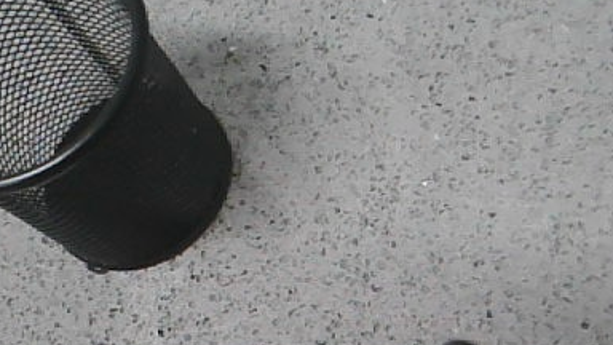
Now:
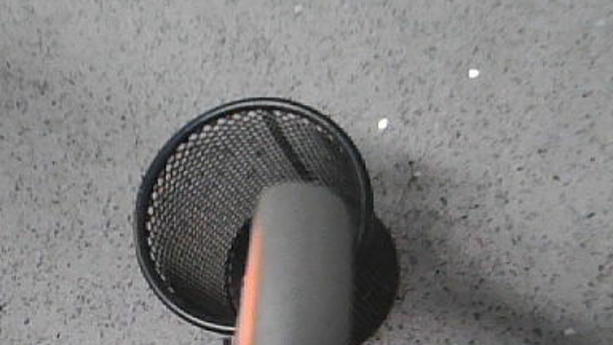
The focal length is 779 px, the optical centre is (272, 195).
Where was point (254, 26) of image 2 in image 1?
out of view
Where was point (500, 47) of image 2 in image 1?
out of view
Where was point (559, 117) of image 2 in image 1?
out of view
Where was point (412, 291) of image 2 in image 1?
[247, 164]
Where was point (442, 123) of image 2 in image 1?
out of view
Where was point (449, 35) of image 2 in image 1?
out of view
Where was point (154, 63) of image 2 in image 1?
out of view
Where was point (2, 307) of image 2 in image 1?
out of view
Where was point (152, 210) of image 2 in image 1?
out of view
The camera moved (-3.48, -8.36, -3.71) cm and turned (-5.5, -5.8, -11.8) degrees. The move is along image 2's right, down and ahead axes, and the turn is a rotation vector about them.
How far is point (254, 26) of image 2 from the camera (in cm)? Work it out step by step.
Match in image 1: out of view, so can't triangulate
Estimated depth: about 41.8 cm
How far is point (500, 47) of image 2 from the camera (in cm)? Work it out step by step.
Match in image 1: out of view, so can't triangulate
Estimated depth: about 37.6 cm
